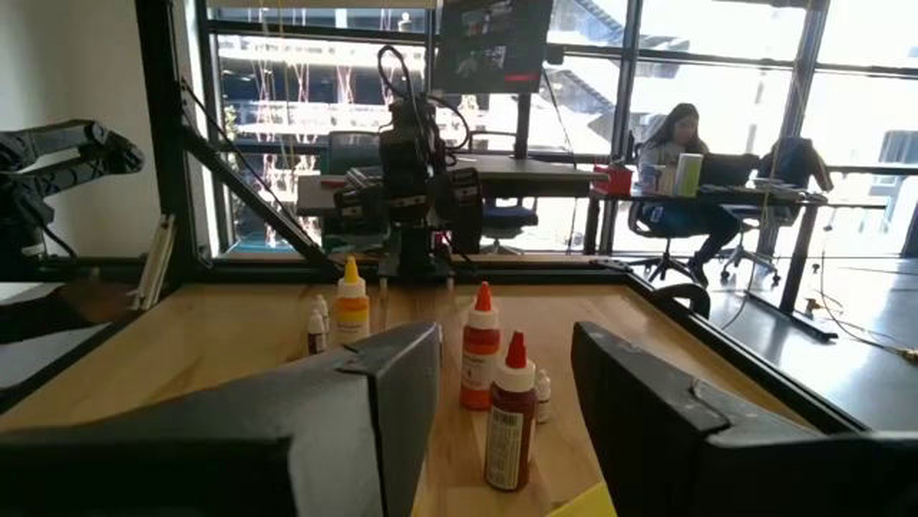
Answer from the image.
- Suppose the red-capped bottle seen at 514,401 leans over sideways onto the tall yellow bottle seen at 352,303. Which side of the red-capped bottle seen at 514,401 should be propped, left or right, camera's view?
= left
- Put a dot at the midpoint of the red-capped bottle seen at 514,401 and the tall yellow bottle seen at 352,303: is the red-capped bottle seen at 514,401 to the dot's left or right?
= right
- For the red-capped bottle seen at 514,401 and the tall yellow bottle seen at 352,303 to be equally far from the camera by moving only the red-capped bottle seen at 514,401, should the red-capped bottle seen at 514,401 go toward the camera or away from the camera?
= away from the camera
